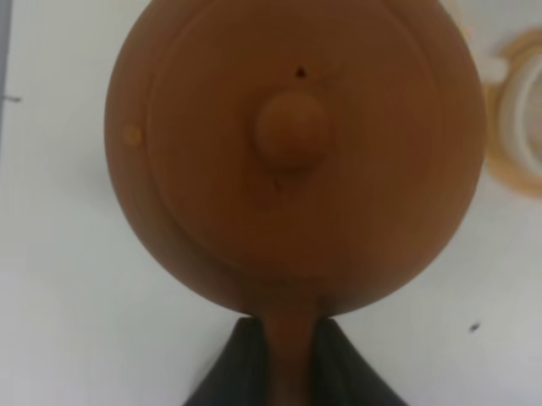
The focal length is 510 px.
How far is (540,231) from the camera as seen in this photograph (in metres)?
0.213

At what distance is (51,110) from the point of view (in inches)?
9.04

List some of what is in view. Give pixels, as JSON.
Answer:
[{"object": "teapot", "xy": [292, 151]}]

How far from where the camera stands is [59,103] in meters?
0.228

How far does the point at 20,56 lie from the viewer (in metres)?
0.229
